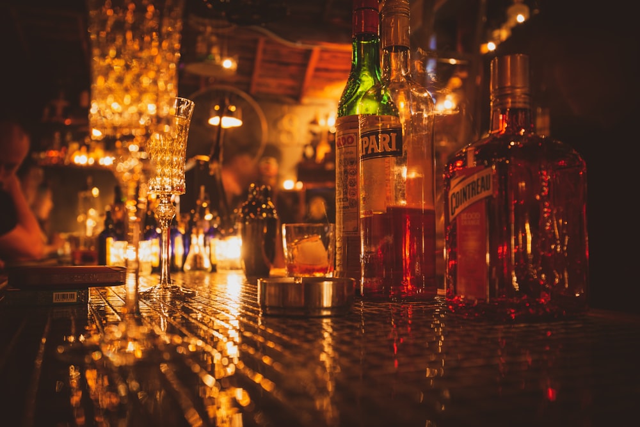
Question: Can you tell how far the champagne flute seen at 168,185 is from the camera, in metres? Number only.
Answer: 0.86

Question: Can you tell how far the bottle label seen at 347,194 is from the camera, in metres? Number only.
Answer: 0.86

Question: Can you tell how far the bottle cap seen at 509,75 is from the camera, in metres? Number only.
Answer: 0.68

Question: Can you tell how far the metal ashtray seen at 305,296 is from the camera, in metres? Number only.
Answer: 0.67

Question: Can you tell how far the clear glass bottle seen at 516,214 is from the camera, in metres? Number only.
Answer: 0.66

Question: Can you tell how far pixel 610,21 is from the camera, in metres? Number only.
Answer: 1.01

